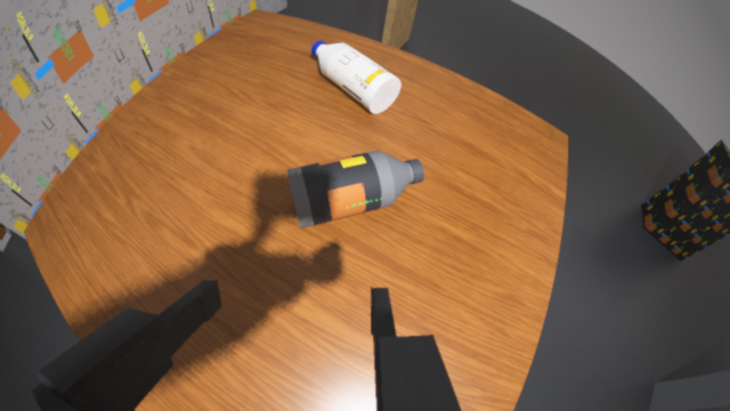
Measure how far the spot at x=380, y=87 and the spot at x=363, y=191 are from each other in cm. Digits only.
17.6

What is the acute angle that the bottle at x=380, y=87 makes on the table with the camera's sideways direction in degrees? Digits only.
48

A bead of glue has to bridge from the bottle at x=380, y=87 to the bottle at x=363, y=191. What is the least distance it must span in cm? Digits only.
9.7

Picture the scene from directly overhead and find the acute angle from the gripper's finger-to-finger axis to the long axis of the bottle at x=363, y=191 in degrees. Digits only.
18

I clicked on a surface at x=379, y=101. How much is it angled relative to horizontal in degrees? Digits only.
90

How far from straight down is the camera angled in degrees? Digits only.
28

